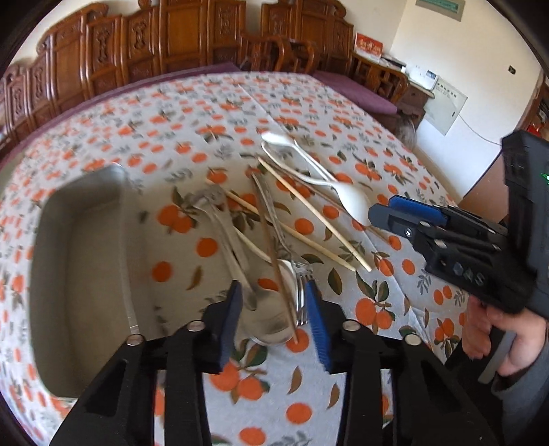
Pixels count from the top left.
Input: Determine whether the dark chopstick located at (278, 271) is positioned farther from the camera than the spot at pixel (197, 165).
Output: no
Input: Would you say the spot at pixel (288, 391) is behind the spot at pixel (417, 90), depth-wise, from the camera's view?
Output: no
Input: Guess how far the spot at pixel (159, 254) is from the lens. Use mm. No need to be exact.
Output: 179 mm
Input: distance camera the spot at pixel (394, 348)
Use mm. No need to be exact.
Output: 65 mm
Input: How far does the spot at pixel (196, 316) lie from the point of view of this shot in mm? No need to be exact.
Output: 157 mm
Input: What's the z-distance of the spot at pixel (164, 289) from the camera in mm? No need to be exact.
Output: 163 mm
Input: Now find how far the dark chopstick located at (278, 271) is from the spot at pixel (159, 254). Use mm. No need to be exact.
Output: 114 mm
